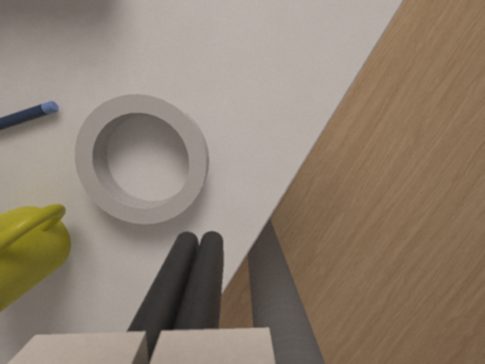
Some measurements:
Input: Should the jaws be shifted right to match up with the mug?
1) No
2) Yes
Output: 1)
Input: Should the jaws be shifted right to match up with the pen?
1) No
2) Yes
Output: 1)
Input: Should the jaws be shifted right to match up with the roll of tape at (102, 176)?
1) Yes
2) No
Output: 2)
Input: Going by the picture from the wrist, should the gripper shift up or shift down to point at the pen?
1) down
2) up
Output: 2)
